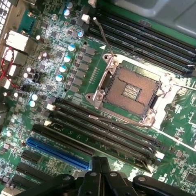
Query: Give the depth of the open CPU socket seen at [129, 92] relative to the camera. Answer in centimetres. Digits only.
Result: 21.4
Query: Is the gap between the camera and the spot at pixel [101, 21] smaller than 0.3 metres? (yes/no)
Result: Yes.
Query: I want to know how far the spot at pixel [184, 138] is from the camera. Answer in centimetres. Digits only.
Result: 21.9
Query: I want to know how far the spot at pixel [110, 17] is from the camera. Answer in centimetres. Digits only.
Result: 20.5
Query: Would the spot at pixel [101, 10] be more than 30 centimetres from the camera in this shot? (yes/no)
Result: No.
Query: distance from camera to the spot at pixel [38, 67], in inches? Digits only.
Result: 8.3
